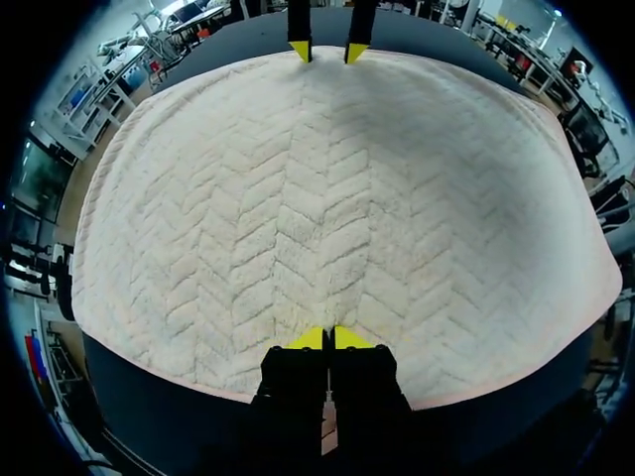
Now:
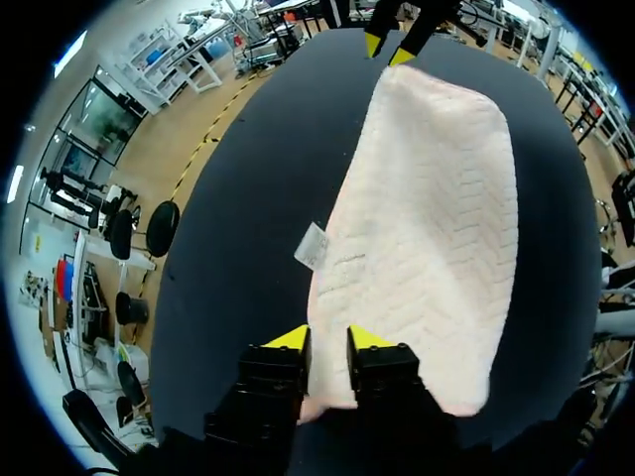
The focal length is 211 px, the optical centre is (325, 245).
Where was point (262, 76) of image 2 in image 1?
hidden
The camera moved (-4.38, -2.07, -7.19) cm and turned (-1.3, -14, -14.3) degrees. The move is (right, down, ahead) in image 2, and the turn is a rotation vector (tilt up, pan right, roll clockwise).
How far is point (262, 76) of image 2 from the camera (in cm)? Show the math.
Match in image 1: hidden, so can't triangulate
Depth by eye: about 155.3 cm
